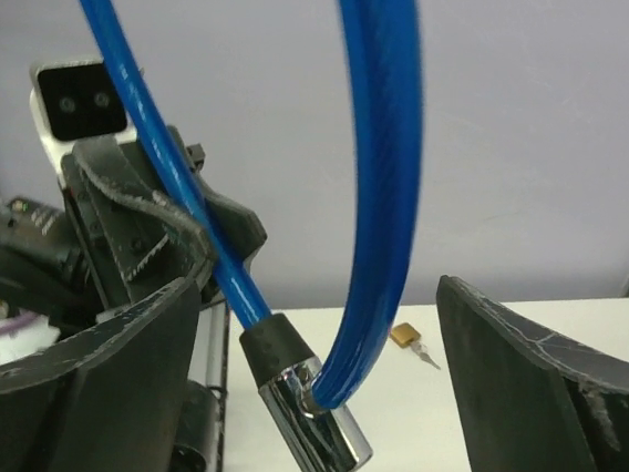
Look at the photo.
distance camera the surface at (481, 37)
57.9 centimeters
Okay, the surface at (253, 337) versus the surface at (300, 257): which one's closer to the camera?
the surface at (253, 337)
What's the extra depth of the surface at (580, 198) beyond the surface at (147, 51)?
17.9 centimeters
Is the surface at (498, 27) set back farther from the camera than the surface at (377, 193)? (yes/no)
yes
